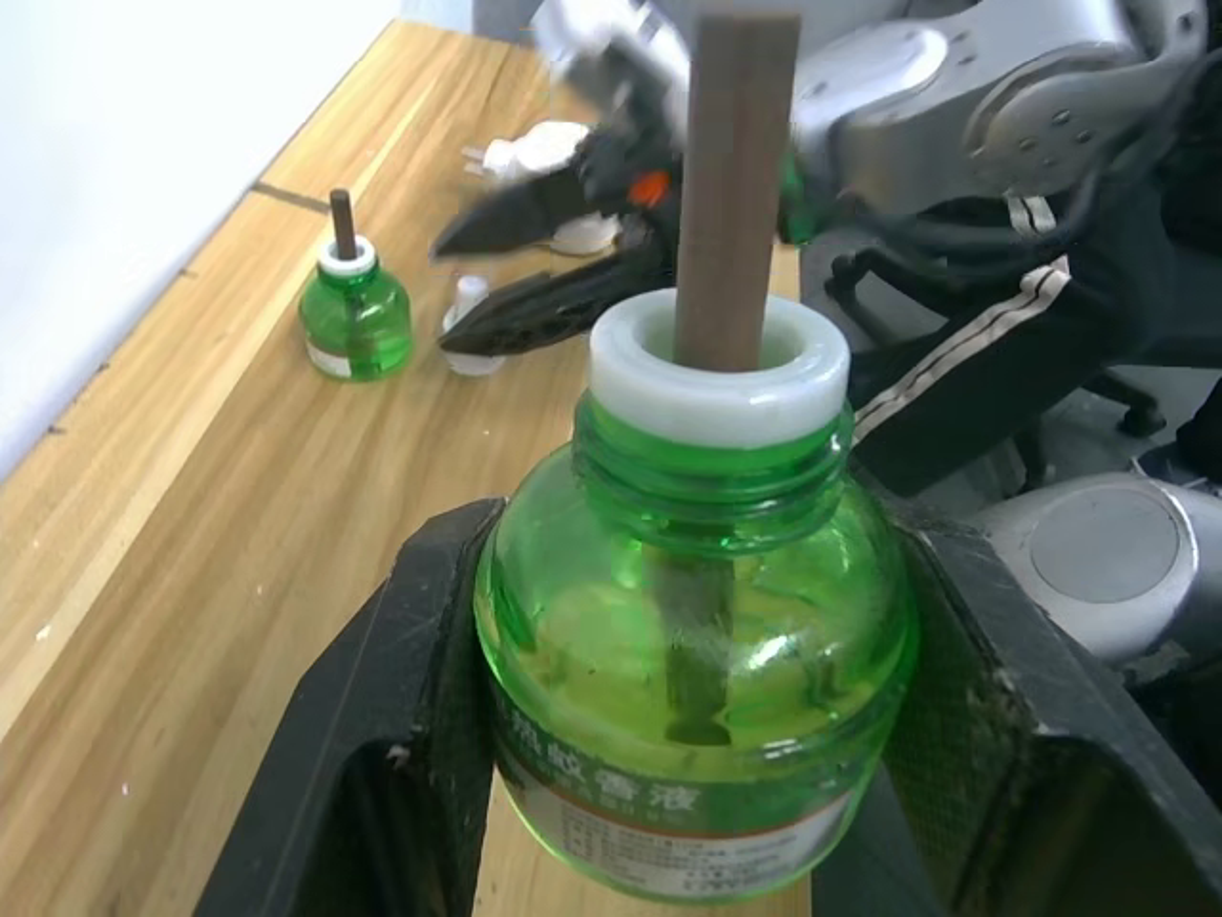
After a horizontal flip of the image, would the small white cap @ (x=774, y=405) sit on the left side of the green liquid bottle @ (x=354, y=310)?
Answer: Yes.
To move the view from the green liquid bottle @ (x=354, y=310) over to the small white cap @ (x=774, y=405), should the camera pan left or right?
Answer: Right.
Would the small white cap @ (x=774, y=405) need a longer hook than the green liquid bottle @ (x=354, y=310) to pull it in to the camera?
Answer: No.
